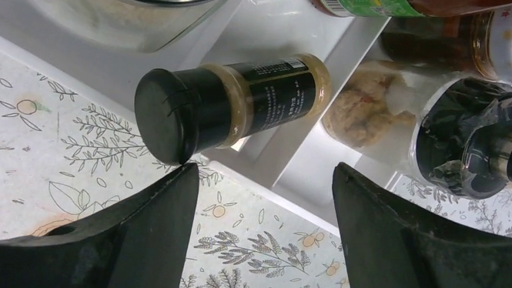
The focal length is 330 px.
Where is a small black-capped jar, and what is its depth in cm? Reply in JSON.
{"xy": [209, 105], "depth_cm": 13.2}
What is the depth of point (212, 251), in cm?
24.5
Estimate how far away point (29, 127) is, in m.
0.17
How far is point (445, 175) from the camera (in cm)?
15.7
